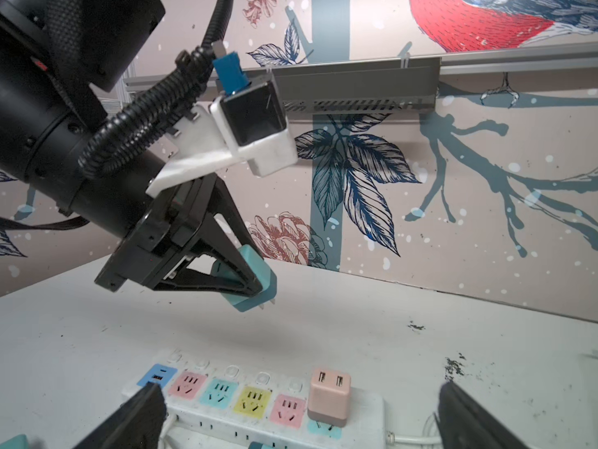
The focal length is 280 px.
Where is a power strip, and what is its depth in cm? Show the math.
Position in the image: (240, 403)
Edges: (147, 371), (385, 442)
Size in pixels = sqrt((385 - 147)^2 + (442 - 371)^2) = 248 px
Real size ≈ 28.8 cm
Distance from the camera = focal length * real size / size in pixels = 280 * 28.8 / 248 = 32.5 cm
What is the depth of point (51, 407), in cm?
33.5
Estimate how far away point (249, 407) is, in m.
0.306
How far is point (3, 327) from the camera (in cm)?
46.8
